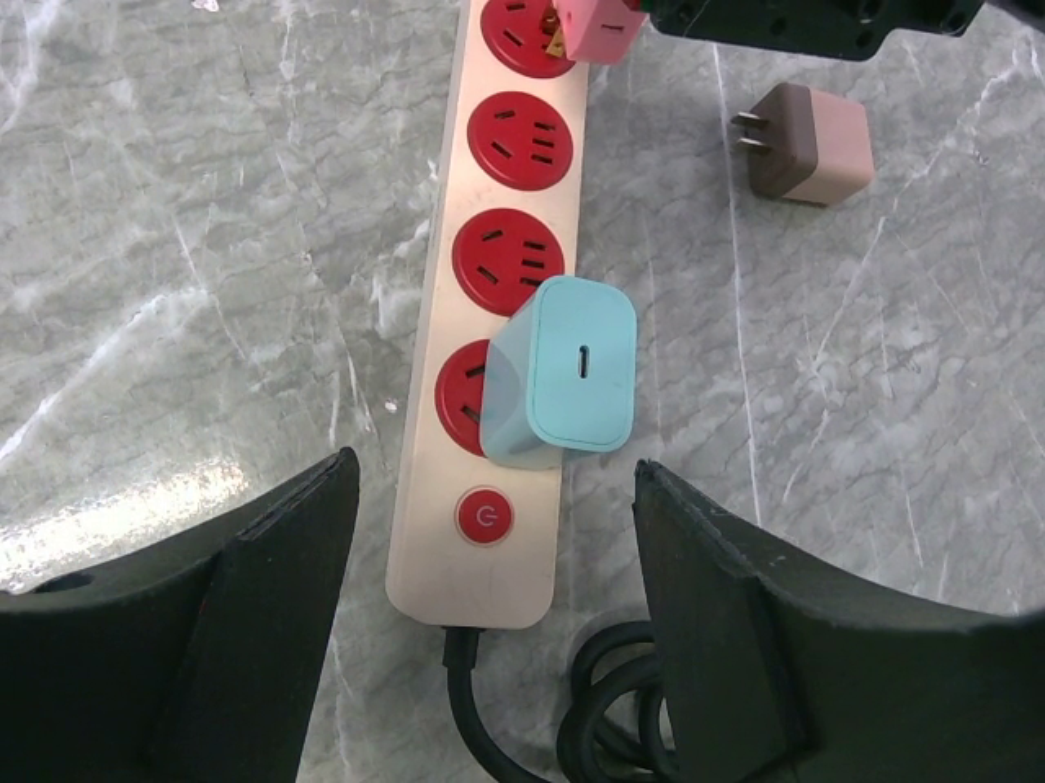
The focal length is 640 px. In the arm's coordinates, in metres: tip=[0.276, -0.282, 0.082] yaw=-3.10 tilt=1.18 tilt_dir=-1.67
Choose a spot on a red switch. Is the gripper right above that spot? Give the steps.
Red switch: at (484, 509)
Where the gripper would land: (459, 490)
Offset right in the image: about 0.007 m
Offset up in the image: about -0.005 m
Image right, in the arm's axes = (cos(yaw), sin(yaw)) = (cos(-3.10), sin(-3.10)) = (-0.999, -0.042)
Image up, in the arm's axes = (-sin(yaw), cos(yaw)) = (0.042, -0.999)
Move = offset right * image right + offset up * image up = 0.007 * (-0.999, -0.042) + (-0.005) * (0.042, -0.999) = (-0.007, 0.005) m
New position = tip + move = (0.276, -0.282) + (-0.007, 0.005) = (0.269, -0.277) m
Distance to move = sqrt((-0.007)^2 + 0.005^2) = 0.009 m
Lined up (within 0.02 m)? 0.009 < 0.02, so yes
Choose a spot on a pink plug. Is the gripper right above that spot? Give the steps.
Pink plug: at (600, 28)
Where the gripper would land: (459, 490)
Offset right in the image: about 0.024 m
Offset up in the image: about 0.125 m
Image right, in the arm's axes = (cos(yaw), sin(yaw)) = (cos(-3.10), sin(-3.10)) = (-0.999, -0.042)
Image up, in the arm's axes = (-sin(yaw), cos(yaw)) = (0.042, -0.999)
Move = offset right * image right + offset up * image up = 0.024 * (-0.999, -0.042) + 0.125 * (0.042, -0.999) = (-0.019, -0.126) m
New position = tip + move = (0.276, -0.282) + (-0.019, -0.126) = (0.257, -0.408) m
Distance to move = sqrt((-0.019)^2 + (-0.126)^2) = 0.127 m
Lined up (within 0.02 m)? 0.127 >= 0.02, so no
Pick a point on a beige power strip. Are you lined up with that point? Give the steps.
Beige power strip: at (448, 579)
Where the gripper would land: (459, 490)
Offset right in the image: about -0.001 m
Offset up in the image: about -0.025 m
Image right, in the arm's axes = (cos(yaw), sin(yaw)) = (cos(-3.10), sin(-3.10)) = (-0.999, -0.042)
Image up, in the arm's axes = (-sin(yaw), cos(yaw)) = (0.042, -0.999)
Move = offset right * image right + offset up * image up = -0.001 * (-0.999, -0.042) + (-0.025) * (0.042, -0.999) = (0.000, 0.025) m
New position = tip + move = (0.276, -0.282) + (0.000, 0.025) = (0.276, -0.257) m
Distance to move = sqrt(0.000^2 + 0.025^2) = 0.025 m
Lined up (within 0.02 m)? 0.025 >= 0.02, so no
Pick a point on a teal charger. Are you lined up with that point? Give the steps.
Teal charger: at (560, 359)
Where the gripper would land: (459, 490)
Offset right in the image: about 0.012 m
Offset up in the image: about 0.026 m
Image right, in the arm's axes = (cos(yaw), sin(yaw)) = (cos(-3.10), sin(-3.10)) = (-0.999, -0.042)
Image up, in the arm's axes = (-sin(yaw), cos(yaw)) = (0.042, -0.999)
Move = offset right * image right + offset up * image up = 0.012 * (-0.999, -0.042) + 0.026 * (0.042, -0.999) = (-0.011, -0.026) m
New position = tip + move = (0.276, -0.282) + (-0.011, -0.026) = (0.265, -0.308) m
Distance to move = sqrt((-0.011)^2 + (-0.026)^2) = 0.028 m
Lined up (within 0.02 m)? 0.028 >= 0.02, so no
